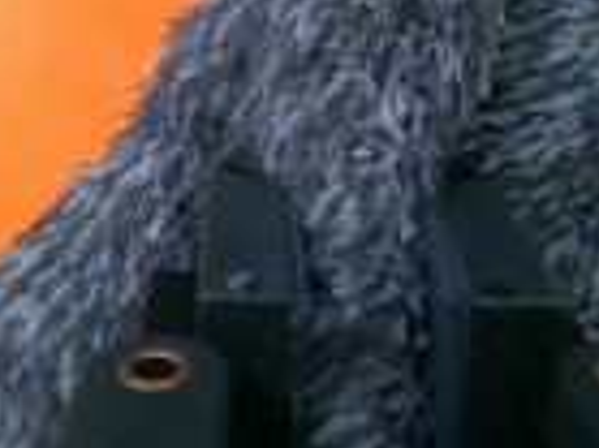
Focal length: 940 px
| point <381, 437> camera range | 3.2 in |
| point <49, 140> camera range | 5.1 in |
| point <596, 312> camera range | 3.6 in |
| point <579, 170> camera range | 3.7 in |
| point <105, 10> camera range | 5.0 in |
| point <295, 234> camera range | 3.3 in |
